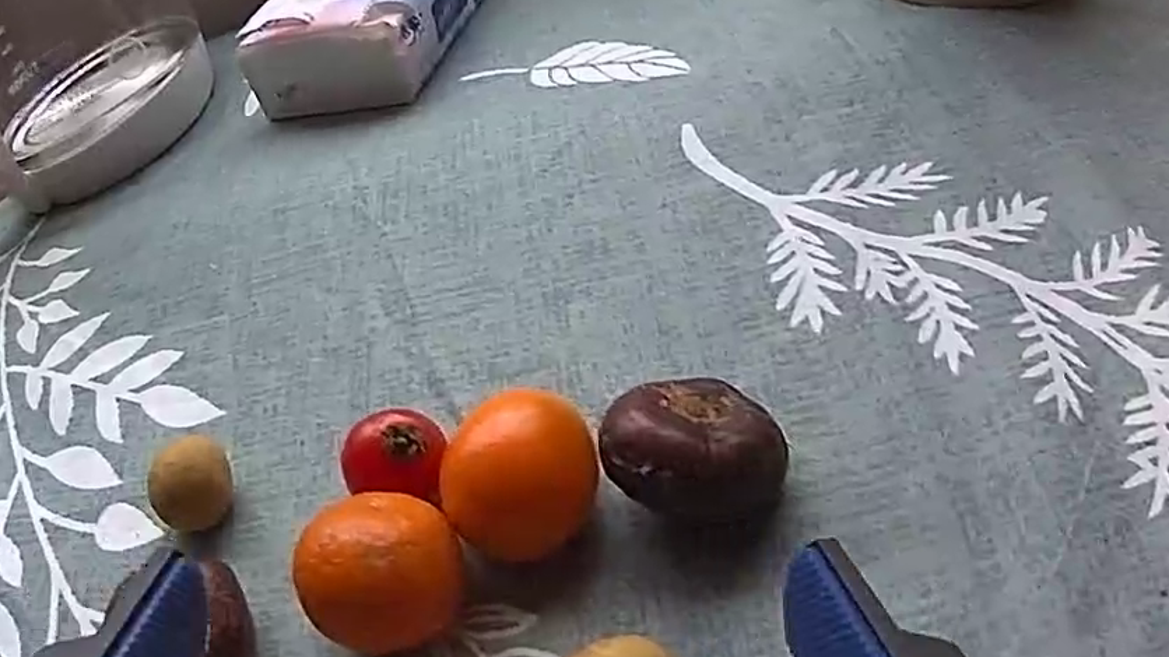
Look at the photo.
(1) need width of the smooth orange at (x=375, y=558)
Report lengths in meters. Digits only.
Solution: 0.038
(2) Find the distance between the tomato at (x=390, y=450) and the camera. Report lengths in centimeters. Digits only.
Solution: 20.9
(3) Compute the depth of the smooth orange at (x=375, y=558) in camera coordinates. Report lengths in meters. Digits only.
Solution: 0.178
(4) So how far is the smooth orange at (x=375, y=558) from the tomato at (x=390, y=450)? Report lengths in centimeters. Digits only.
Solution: 3.6
